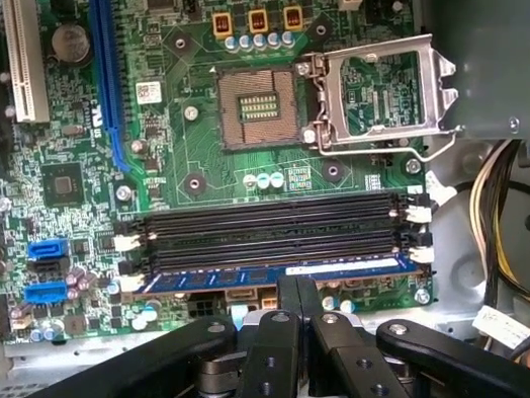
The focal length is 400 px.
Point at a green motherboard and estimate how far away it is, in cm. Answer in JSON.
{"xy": [187, 162], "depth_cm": 21.6}
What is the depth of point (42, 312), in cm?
22.0
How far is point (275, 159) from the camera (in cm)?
21.5
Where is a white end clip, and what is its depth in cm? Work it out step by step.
Location: (421, 255)
Edge pixels: (409, 256), (434, 254)
Apparent size = sqrt((434 - 409)^2 + (256 - 254)^2) = 25 px
Real size: about 1.2 cm
Depth = focal length * real size / apparent size = 400 * 1.2 / 25 = 19.2 cm
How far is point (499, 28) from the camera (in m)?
0.151
